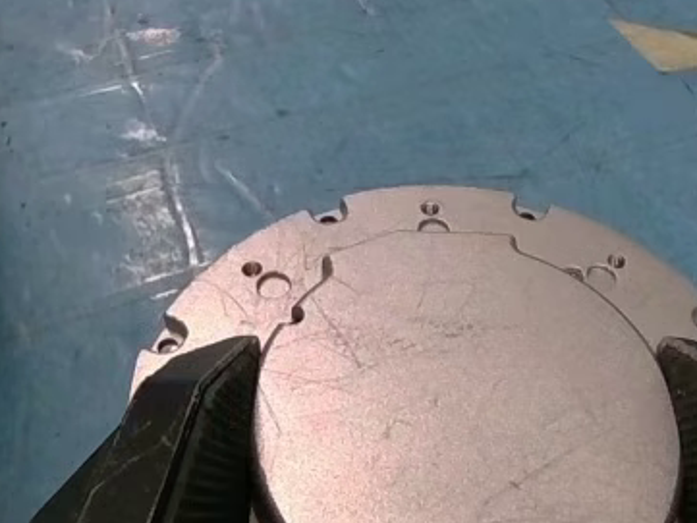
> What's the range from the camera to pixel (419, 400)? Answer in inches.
Around 3.8 inches.
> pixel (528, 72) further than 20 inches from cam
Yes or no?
No.
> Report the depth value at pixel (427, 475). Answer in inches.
Around 3.5 inches.
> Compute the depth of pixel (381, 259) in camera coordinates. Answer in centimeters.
Around 11.3 centimeters.
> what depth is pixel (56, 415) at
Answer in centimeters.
Around 14.3 centimeters.
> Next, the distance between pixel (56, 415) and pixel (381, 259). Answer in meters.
Around 0.073 meters.
